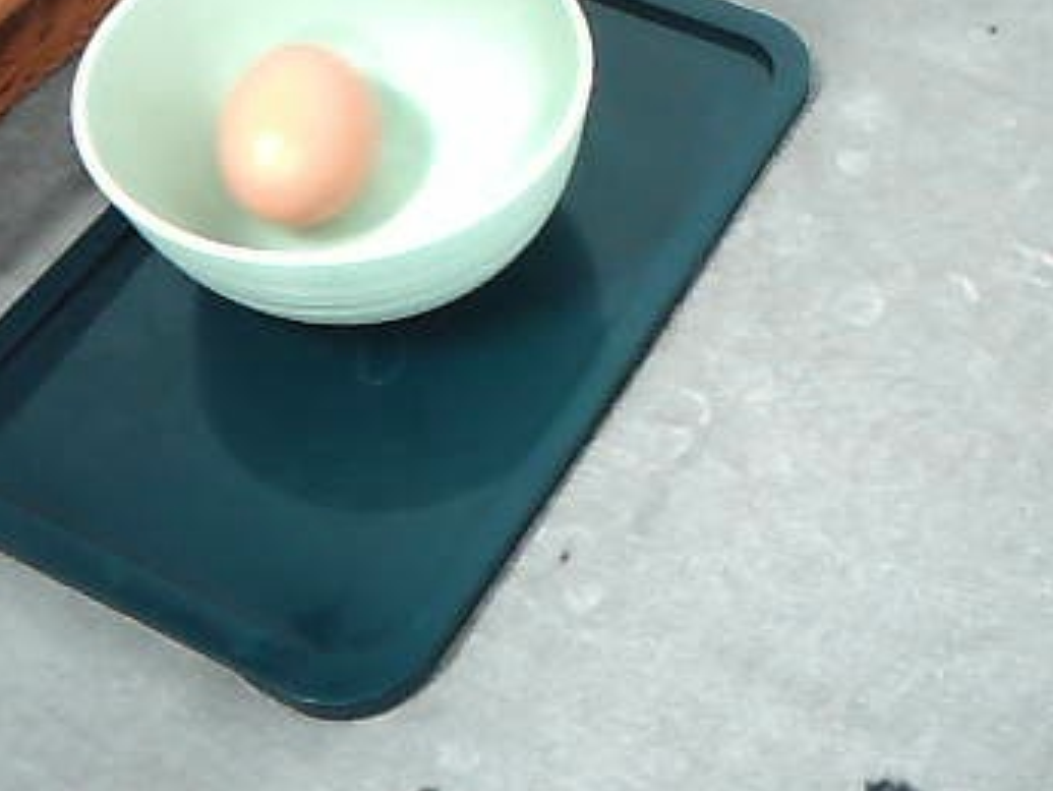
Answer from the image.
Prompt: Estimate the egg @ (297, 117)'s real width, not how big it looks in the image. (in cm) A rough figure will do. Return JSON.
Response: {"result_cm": 4}

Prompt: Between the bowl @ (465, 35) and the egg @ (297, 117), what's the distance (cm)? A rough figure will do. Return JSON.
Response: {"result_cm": 6}

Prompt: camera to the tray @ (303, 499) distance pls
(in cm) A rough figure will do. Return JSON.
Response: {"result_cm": 36}

